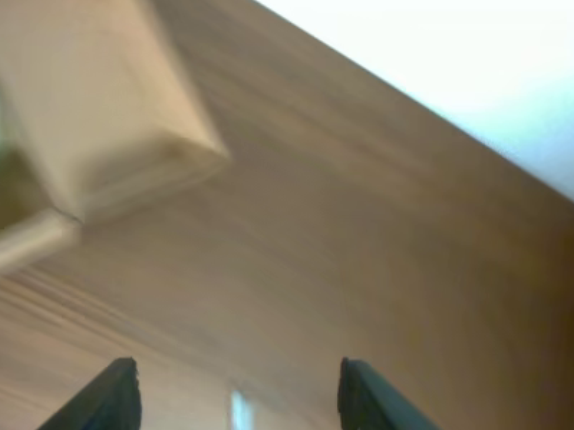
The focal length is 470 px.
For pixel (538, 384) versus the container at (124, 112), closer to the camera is the container at (124, 112).
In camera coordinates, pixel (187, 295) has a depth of 0.459 meters.
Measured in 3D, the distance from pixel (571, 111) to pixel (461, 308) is 0.266 meters.
